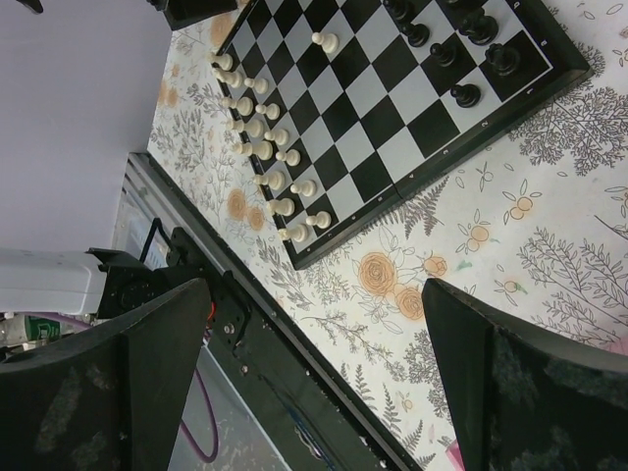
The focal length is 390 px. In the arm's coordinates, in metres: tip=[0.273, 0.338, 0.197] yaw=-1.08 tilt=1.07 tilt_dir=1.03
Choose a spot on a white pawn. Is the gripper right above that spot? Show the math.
White pawn: at (328, 41)
Spot straight below the gripper: (485, 260)
Error right in the picture ≈ -0.122 m
Error up in the picture ≈ 0.189 m
Picture right, in the arm's axes = (cos(yaw), sin(yaw)) = (cos(-1.08), sin(-1.08)) = (0.471, -0.882)
Picture up, in the arm's axes = (-sin(yaw), cos(yaw)) = (0.882, 0.471)
Move = error right × picture right + error up × picture up = -0.122 × (0.471, -0.882) + 0.189 × (0.882, 0.471) = (0.109, 0.197) m
Target = tip + move = (0.273, 0.338) + (0.109, 0.197) = (0.382, 0.535) m
Length of the move = √(0.109² + 0.197²) = 0.225 m
Lined up (within 0.02 m)? 0.225 ≥ 0.02, so no
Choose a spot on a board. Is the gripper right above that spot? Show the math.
Board: at (376, 125)
Spot straight below the gripper: (485, 260)
Error right in the picture ≈ -0.078 m
Error up in the picture ≈ 0.109 m
Picture right, in the arm's axes = (cos(yaw), sin(yaw)) = (cos(-1.08), sin(-1.08)) = (0.471, -0.882)
Picture up, in the arm's axes = (-sin(yaw), cos(yaw)) = (0.882, 0.471)
Move = error right × picture right + error up × picture up = -0.078 × (0.471, -0.882) + 0.109 × (0.882, 0.471) = (0.059, 0.120) m
Target = tip + move = (0.273, 0.338) + (0.059, 0.120) = (0.332, 0.458) m
Length of the move = √(0.059² + 0.120²) = 0.134 m
Lined up (within 0.02 m)? 0.134 ≥ 0.02, so no
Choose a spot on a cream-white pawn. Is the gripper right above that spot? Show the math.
Cream-white pawn: at (299, 233)
Spot straight below the gripper: (485, 260)
Error right in the picture ≈ -0.172 m
Error up in the picture ≈ 0.020 m
Picture right, in the arm's axes = (cos(yaw), sin(yaw)) = (cos(-1.08), sin(-1.08)) = (0.471, -0.882)
Picture up, in the arm's axes = (-sin(yaw), cos(yaw)) = (0.882, 0.471)
Move = error right × picture right + error up × picture up = -0.172 × (0.471, -0.882) + 0.020 × (0.882, 0.471) = (-0.063, 0.161) m
Target = tip + move = (0.273, 0.338) + (-0.063, 0.161) = (0.210, 0.499) m
Length of the move = √((-0.063)² + 0.161²) = 0.173 m
Lined up (within 0.02 m)? 0.173 ≥ 0.02, so no
